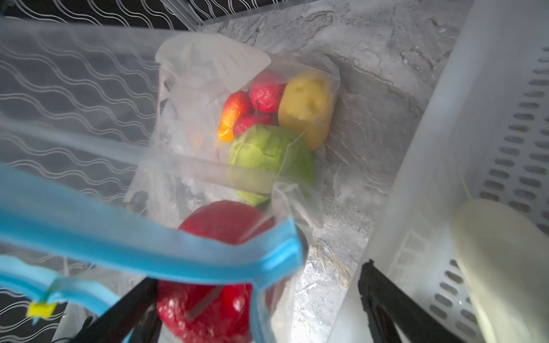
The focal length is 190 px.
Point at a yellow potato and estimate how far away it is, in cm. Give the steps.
Pixel: (306, 110)
Endpoints: (280, 103), (332, 115)
Size in pixels = sqrt((332 - 280)^2 + (115 - 103)^2) = 53 px
Real size: about 6.4 cm
Distance from the camera = focal length * real size / size in pixels = 190 * 6.4 / 53 = 22.9 cm
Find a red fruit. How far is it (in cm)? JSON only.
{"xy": [262, 99], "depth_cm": 24.7}
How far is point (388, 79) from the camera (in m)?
0.223
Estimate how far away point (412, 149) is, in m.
0.106
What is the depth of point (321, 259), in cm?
21.5
